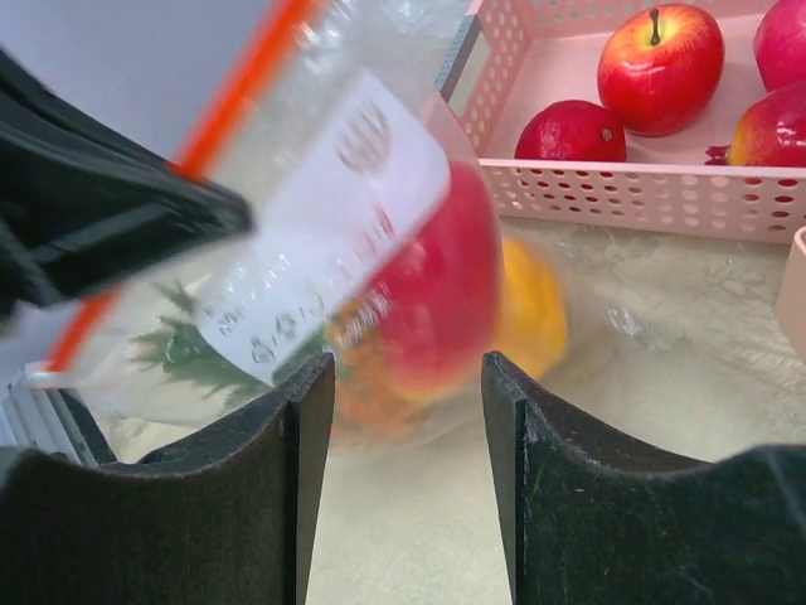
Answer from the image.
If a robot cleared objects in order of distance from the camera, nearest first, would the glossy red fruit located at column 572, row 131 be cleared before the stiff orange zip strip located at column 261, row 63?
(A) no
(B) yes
(A) no
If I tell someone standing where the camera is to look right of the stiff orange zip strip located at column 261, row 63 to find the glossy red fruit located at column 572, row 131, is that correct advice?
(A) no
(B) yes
(B) yes
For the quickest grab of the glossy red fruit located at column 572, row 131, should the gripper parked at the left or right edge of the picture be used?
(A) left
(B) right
(B) right
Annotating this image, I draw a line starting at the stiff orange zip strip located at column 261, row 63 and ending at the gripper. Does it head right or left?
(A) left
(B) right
(B) right
